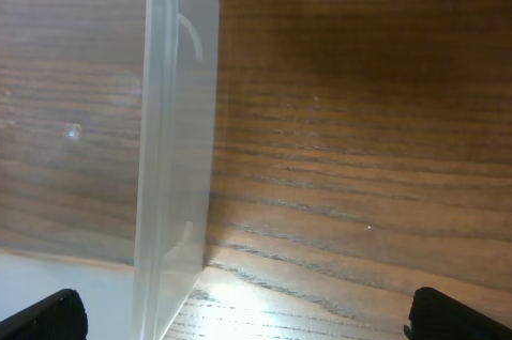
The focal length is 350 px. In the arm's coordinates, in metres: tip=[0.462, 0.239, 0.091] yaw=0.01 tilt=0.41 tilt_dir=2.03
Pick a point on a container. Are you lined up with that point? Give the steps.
Container: pixel (59, 87)
Where the gripper would land: (275, 243)
Error right in the picture ≈ -0.131 m
Error up in the picture ≈ 0.090 m
Picture right, in the arm's axes = (cos(yaw), sin(yaw)) = (cos(0.01), sin(0.01)) = (1.000, 0.010)
Picture up, in the arm's axes = (-sin(yaw), cos(yaw)) = (-0.010, 1.000)
Move = error right × picture right + error up × picture up = -0.131 × (1.000, 0.010) + 0.090 × (-0.010, 1.000) = (-0.132, 0.089) m
Goal = tip + move = (0.462, 0.239) + (-0.132, 0.089) = (0.330, 0.328) m
Distance to move = √((-0.132)² + 0.089²) = 0.159 m
Lined up (within 0.02 m)? 0.159 ≥ 0.02, so no
